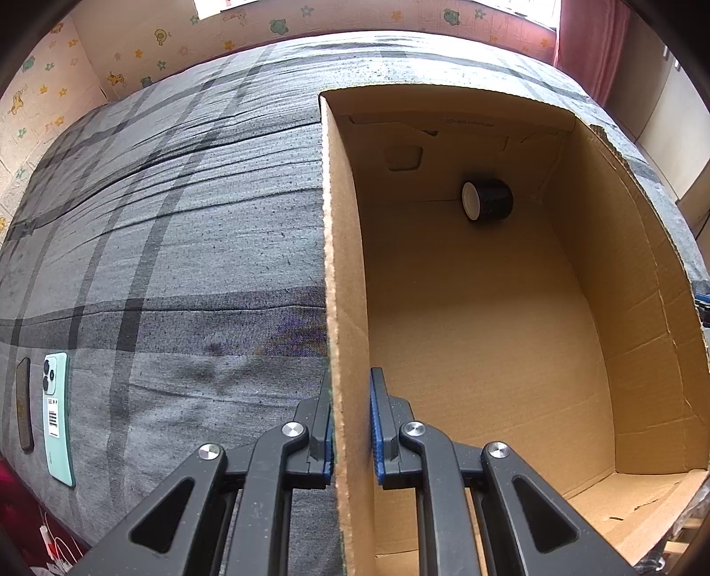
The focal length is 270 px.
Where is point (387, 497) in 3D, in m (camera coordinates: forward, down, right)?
(0.143, 0.122, 0.024)

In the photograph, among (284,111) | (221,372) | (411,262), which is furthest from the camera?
(284,111)

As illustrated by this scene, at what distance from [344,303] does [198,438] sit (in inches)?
6.39

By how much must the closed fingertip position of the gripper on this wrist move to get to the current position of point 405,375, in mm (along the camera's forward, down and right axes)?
(43, 10, 37)

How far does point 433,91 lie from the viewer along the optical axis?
5.45 inches

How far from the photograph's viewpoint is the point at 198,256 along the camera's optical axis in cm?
22.6

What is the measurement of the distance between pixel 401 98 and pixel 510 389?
21.6cm

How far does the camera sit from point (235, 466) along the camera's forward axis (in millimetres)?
65

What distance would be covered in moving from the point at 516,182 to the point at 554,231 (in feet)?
0.206

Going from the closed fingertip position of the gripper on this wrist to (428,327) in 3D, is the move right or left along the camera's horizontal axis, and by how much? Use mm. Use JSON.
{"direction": "right", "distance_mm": 55}

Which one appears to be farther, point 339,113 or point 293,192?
point 293,192

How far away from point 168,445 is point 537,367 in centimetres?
28.5

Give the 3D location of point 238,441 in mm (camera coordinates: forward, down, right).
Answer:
(160, 92, -76)

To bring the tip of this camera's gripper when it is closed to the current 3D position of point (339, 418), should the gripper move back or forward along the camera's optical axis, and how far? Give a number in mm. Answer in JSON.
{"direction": "back", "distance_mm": 65}

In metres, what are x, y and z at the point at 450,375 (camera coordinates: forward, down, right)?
(0.171, 0.046, 0.067)

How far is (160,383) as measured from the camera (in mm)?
177

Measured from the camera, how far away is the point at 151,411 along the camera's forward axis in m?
0.167

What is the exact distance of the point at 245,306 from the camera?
0.663 ft

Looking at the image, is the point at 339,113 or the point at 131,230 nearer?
the point at 339,113

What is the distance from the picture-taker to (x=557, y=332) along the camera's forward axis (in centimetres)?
17.3

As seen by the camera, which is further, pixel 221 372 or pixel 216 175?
pixel 216 175

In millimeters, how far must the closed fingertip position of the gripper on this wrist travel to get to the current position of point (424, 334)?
75

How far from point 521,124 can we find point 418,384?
0.220 metres

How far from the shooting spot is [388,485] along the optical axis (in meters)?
0.069

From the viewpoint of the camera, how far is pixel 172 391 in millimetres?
175

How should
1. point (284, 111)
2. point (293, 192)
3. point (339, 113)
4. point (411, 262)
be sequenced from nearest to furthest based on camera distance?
1. point (339, 113)
2. point (411, 262)
3. point (293, 192)
4. point (284, 111)

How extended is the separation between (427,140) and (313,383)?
7.84 inches
